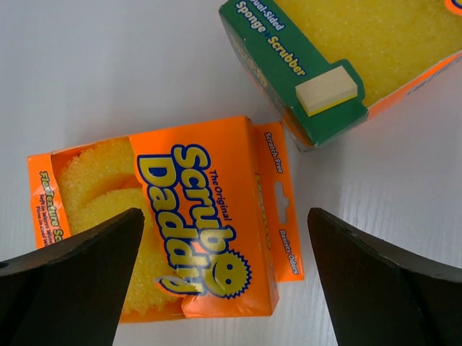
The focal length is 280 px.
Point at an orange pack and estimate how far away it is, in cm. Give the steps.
Location: (217, 248)
Edges: (151, 132), (179, 318)
Apparent span = sqrt((179 - 151)**2 + (318 - 132)**2) = 188 px
Physical span ~ 10.1 cm
Distance = focal length * physical span / apparent span = 280 * 10.1 / 188 = 15.0 cm
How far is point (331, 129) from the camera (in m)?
0.109
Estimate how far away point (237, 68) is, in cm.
18.1
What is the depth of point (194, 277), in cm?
14.8
